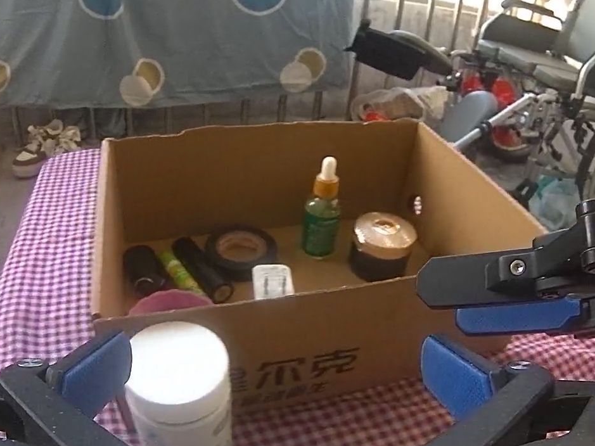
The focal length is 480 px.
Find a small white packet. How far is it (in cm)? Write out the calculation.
Pixel: (274, 281)
Opposite edges: (252, 283), (292, 278)
Size in pixels = √((292 - 252)² + (283 - 278)²) = 40 px
True size ≈ 2.9 cm
Depth = focal length · true size / size in pixels = 480 · 2.9 / 40 = 34.8 cm
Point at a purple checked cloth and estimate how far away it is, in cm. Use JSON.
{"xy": [47, 251], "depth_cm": 40.4}
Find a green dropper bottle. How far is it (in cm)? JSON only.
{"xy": [321, 218], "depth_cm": 40.0}
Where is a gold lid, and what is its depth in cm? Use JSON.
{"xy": [382, 247], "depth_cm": 38.5}
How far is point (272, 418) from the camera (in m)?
0.288
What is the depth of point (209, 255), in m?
0.397
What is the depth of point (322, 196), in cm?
39.5
